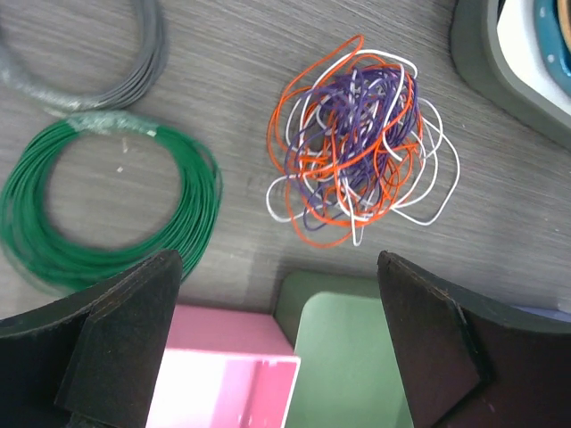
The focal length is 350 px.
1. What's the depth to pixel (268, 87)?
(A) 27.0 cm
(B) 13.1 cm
A
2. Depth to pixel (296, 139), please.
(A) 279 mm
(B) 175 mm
A
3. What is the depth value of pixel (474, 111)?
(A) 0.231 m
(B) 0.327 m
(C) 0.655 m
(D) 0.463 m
B
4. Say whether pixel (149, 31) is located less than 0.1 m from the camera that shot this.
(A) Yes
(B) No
B
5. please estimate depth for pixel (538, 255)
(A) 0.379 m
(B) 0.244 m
A
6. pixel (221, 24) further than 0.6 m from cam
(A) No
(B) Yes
A
